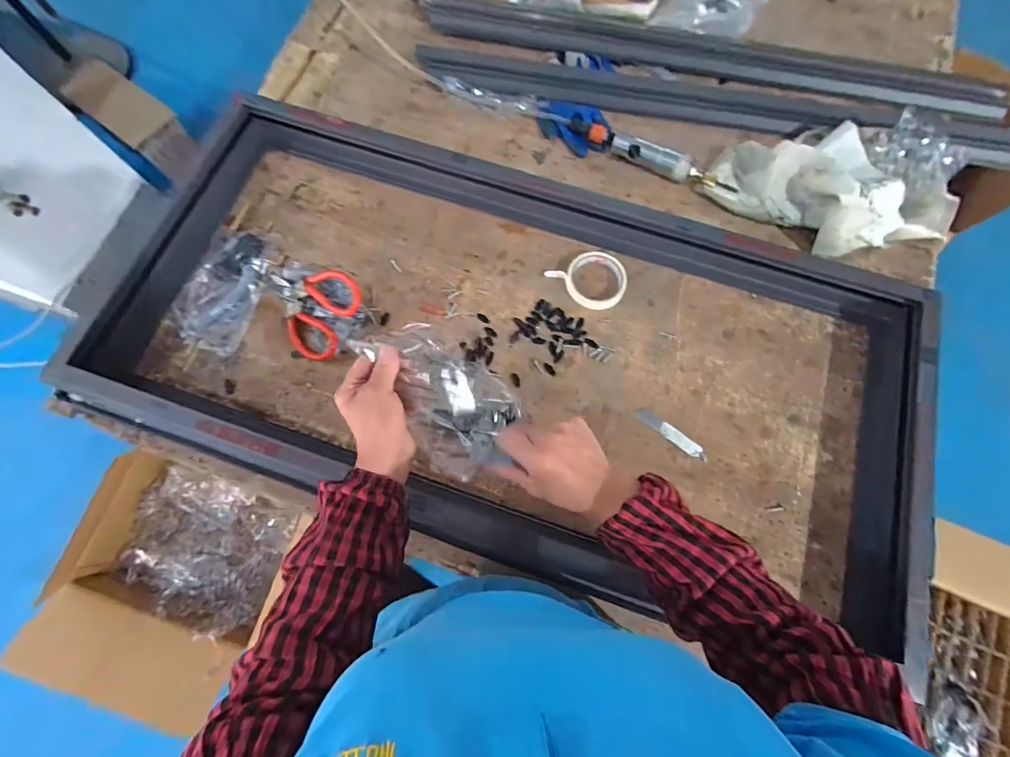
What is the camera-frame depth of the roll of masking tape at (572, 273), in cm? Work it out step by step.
Edge pixels: (543, 274), (627, 274)
Physical span across the line of sight ≈ 13.2 cm
Span in pixels = 627 − 543 = 84 px
Focal length ≈ 430 px
Distance from the camera = focal length × physical span ÷ span in pixels = 430 × 13.2 ÷ 84 = 67.6 cm
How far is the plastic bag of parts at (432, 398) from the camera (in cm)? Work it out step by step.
Edge pixels: (405, 326), (501, 465)
Physical span across the line of sight ≈ 17.8 cm
Span in pixels = √((501 − 405)² + (465 − 326)²) = 169 px
Distance from the camera = focal length × physical span ÷ span in pixels = 430 × 17.8 ÷ 169 = 45.3 cm
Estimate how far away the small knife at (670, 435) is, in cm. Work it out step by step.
Edge pixels: (637, 409), (705, 459)
Physical span across the line of sight ≈ 12.1 cm
Span in pixels = √((705 − 637)² + (459 − 409)²) = 84 px
Distance from the camera = focal length × physical span ÷ span in pixels = 430 × 12.1 ÷ 84 = 61.9 cm
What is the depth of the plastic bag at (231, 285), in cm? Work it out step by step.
Edge pixels: (248, 231), (196, 347)
Physical span across the line of sight ≈ 19.5 cm
Span in pixels = √((248 − 196)² + (347 − 231)²) = 127 px
Distance from the camera = focal length × physical span ÷ span in pixels = 430 × 19.5 ÷ 127 = 66.0 cm
